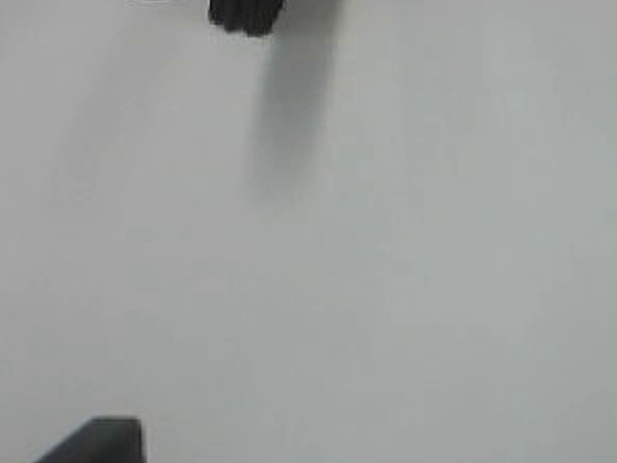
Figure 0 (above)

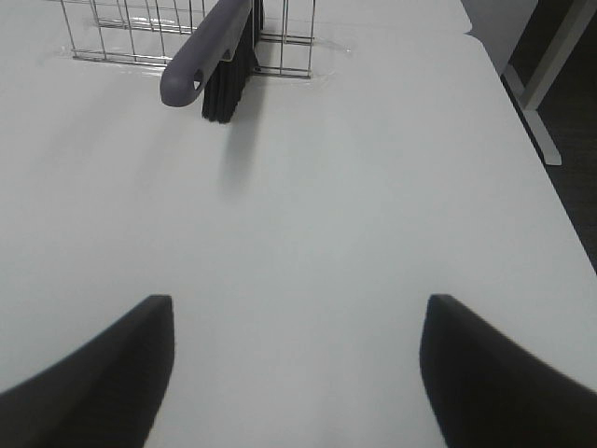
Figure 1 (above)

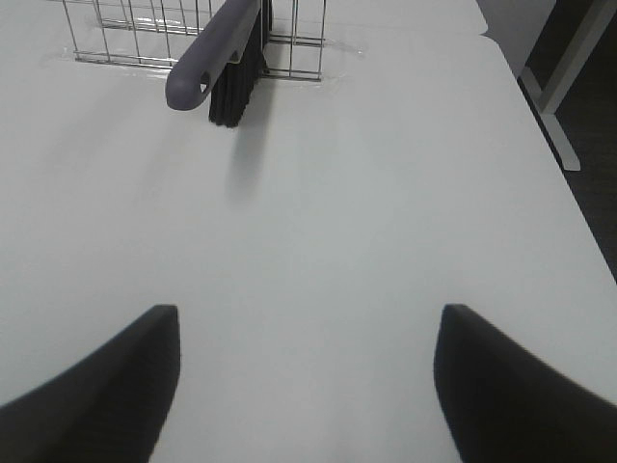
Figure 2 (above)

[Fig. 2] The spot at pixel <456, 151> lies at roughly 54.1 centimeters from the camera.
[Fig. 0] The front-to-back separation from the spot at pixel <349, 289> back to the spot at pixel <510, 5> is 12.6 centimeters.
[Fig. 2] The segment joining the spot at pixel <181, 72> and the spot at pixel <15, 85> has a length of 30.2 centimeters.
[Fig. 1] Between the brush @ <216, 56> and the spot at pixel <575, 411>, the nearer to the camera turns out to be the spot at pixel <575, 411>.
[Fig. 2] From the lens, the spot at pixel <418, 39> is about 69.0 centimeters away.
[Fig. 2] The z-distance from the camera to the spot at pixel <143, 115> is 54.1 centimeters.
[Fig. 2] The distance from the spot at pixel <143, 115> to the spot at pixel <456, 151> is 35.2 centimeters.
